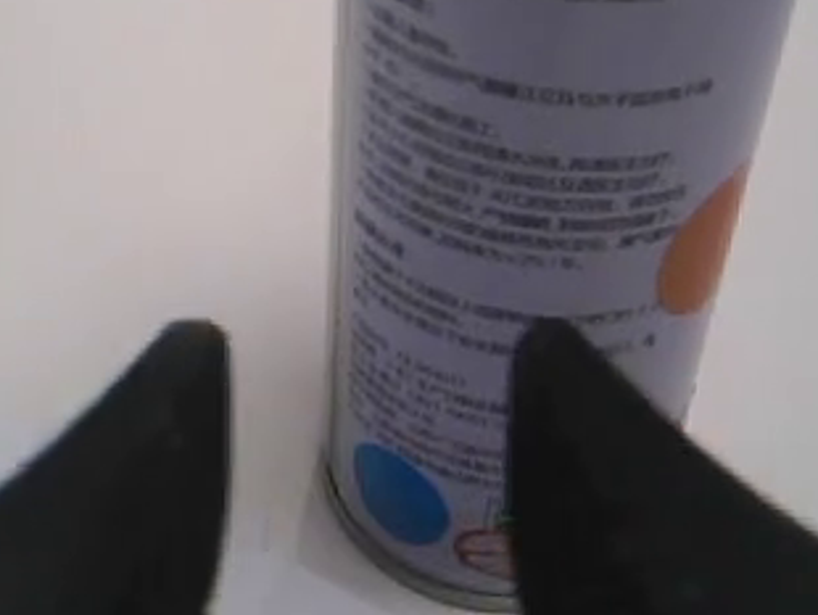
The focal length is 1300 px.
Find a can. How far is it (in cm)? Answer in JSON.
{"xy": [566, 122], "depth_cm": 15.3}
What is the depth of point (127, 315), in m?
0.259
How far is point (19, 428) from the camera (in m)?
0.235
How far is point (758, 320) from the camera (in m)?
0.266
